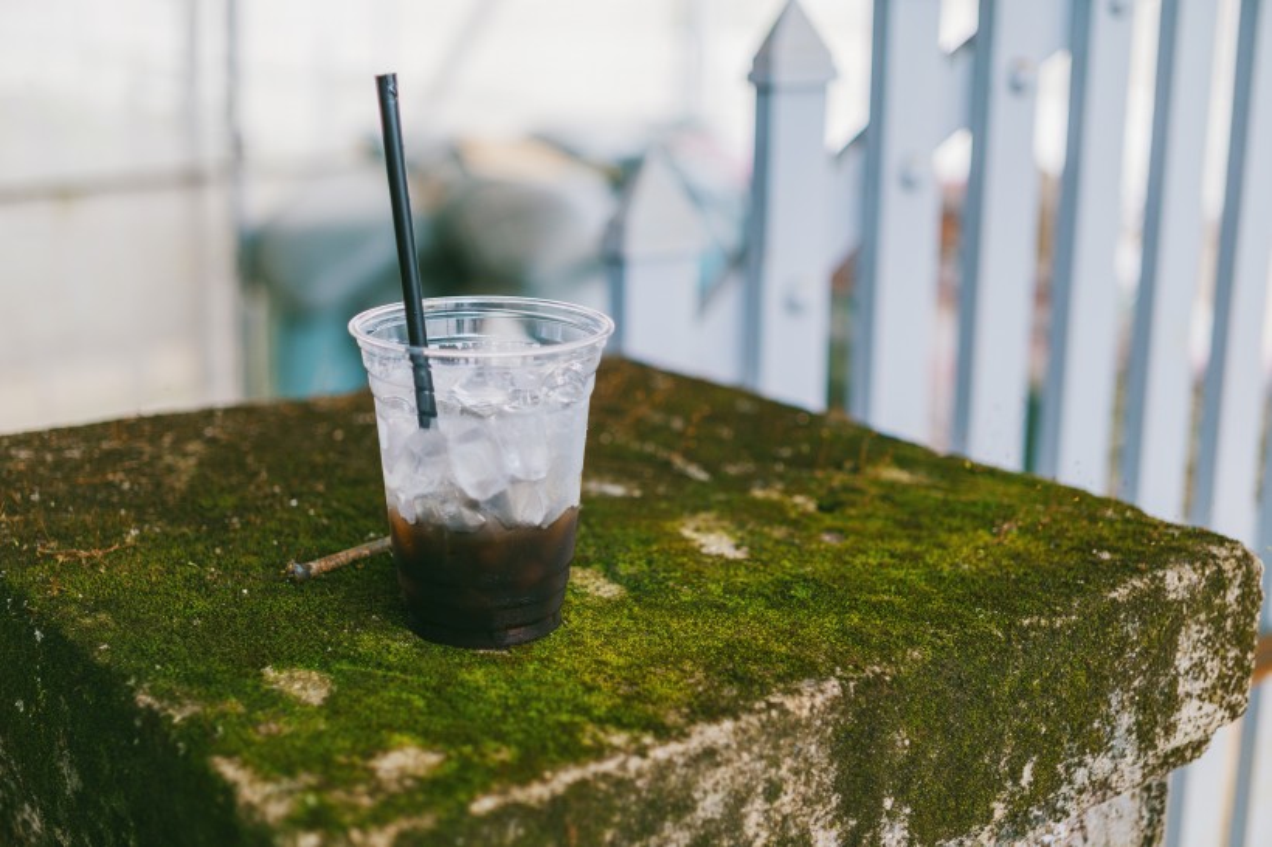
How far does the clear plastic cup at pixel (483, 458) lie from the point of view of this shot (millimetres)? ~699 millimetres
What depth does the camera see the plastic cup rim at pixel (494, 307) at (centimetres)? ~79.7 centimetres
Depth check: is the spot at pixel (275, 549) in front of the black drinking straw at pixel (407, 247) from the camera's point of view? nope
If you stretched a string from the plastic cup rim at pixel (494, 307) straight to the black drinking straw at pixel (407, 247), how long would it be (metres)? ~0.095 metres
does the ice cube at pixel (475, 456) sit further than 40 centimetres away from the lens yep
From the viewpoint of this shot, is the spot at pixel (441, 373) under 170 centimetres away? yep
